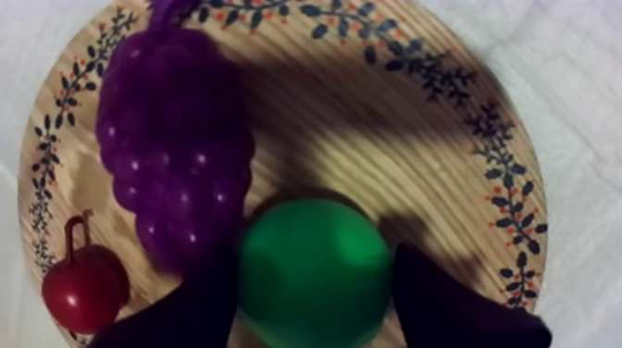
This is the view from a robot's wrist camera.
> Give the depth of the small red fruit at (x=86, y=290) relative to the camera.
160 mm.
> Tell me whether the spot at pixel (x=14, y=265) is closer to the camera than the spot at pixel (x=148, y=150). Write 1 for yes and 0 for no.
0
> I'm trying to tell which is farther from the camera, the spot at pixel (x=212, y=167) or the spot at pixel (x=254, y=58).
The spot at pixel (x=254, y=58).
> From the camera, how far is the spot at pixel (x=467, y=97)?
142 mm.
